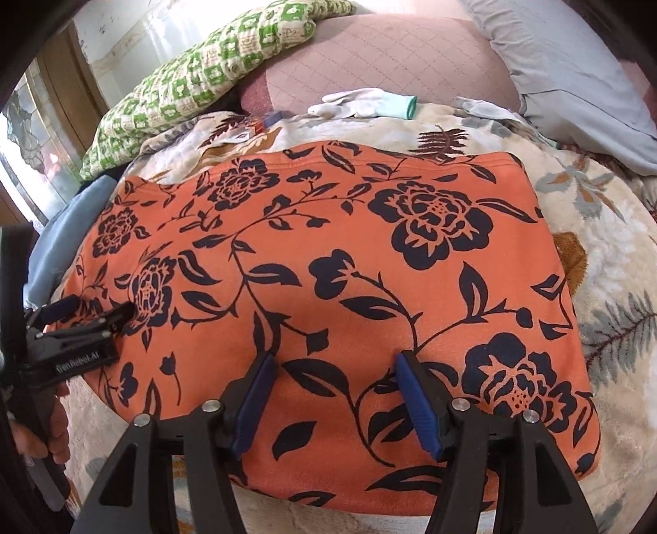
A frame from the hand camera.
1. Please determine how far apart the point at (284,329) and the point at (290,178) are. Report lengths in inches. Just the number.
5.3
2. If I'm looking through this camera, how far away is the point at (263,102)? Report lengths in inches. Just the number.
14.6
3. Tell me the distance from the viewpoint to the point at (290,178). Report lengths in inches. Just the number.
7.7
